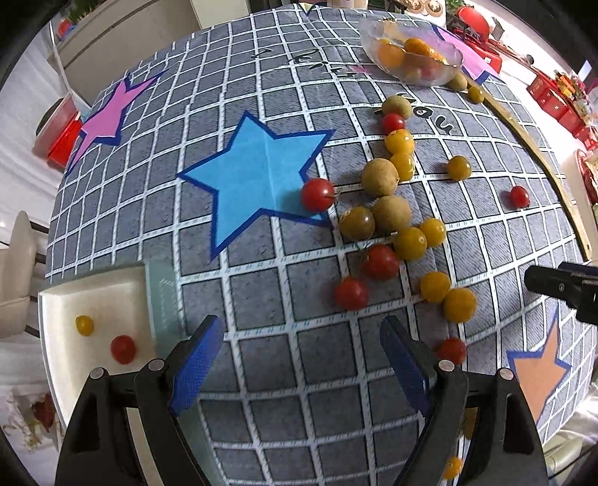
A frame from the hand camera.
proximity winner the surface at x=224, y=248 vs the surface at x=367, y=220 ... The surface at x=367, y=220
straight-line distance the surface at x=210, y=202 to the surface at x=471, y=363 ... 23.0 centimeters
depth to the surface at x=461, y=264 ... 13.7 centimeters
